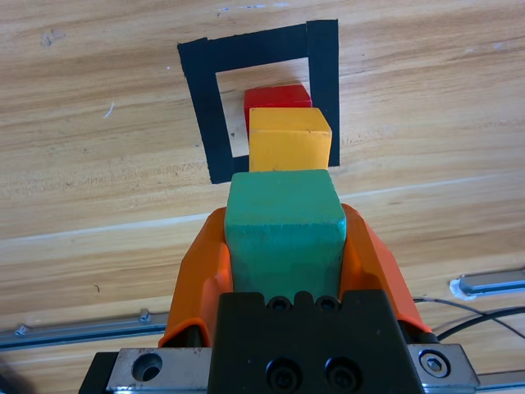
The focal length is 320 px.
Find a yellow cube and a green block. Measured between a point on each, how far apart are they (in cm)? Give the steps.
Yellow cube: at (290, 139), depth ≈ 15.7 cm
Green block: at (285, 222), depth ≈ 10.9 cm
Gap across the image ≈ 3.7 cm
Depth gap = 15.7 - 10.9 = 4.8 cm
Distance = √(gap across the image² + depth gap²) = √(3.7² + 4.8²) = 6.1 cm
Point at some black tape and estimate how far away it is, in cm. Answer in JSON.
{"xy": [312, 40], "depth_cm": 20.6}
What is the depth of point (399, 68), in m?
0.22
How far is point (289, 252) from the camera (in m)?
0.11
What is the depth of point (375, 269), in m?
0.10
